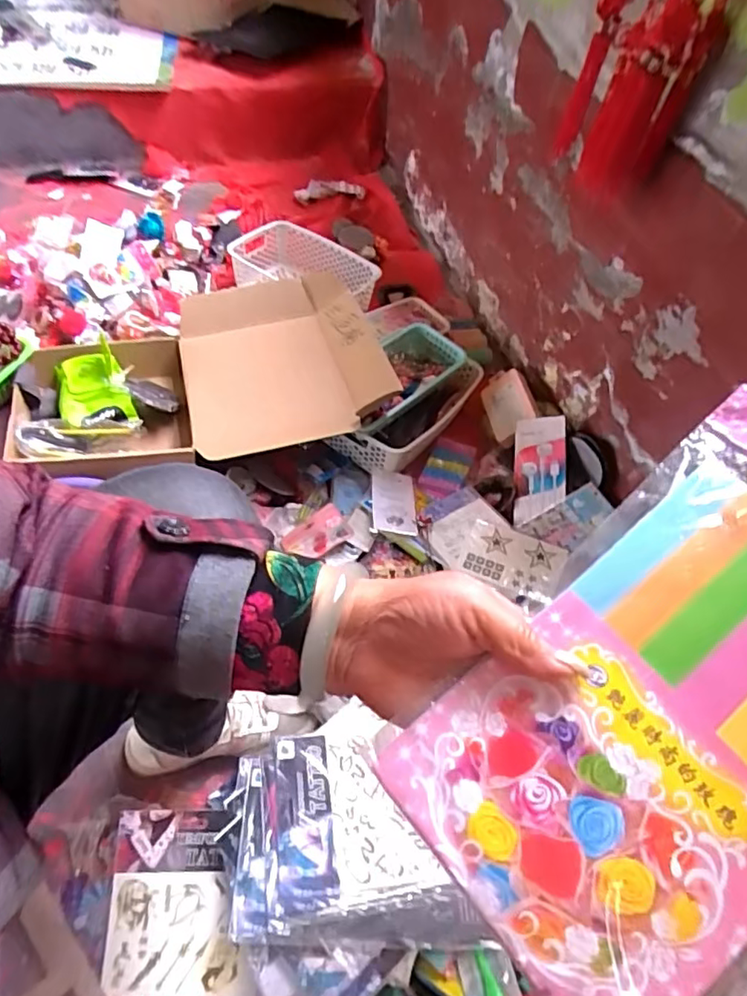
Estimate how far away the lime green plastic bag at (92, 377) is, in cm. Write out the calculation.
Opposite edges: (102, 336), (102, 429)
Actual span ≈ 15.6 cm
Span in pixels = 429 - 336 = 93 px
Focal length ≈ 590 px
Depth = focal length · actual span / span in pixels = 590 · 15.6 / 93 = 99.0 cm
